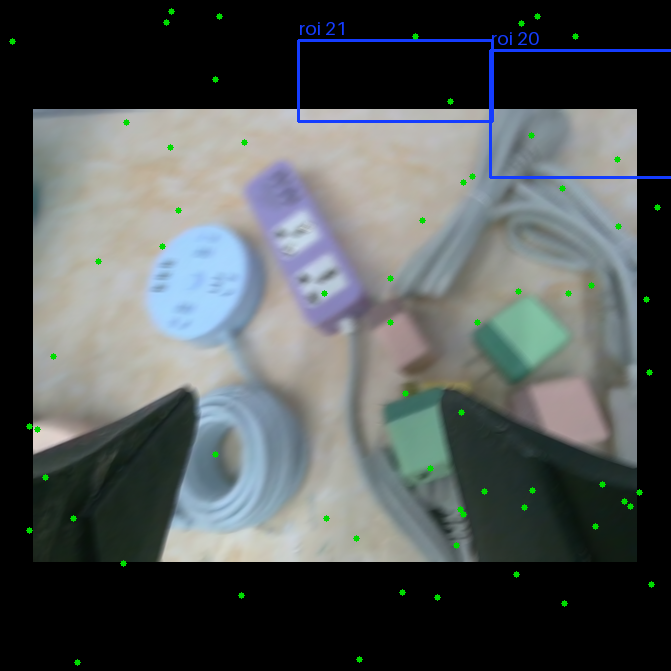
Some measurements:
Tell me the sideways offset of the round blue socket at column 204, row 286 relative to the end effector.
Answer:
left: 108 millimeters
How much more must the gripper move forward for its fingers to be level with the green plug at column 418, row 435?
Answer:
26 millimeters
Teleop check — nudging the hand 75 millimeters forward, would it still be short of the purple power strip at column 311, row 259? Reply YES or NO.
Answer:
YES
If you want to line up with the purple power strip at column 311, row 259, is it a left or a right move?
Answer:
left
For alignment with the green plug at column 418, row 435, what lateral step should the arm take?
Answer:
right: 53 millimeters
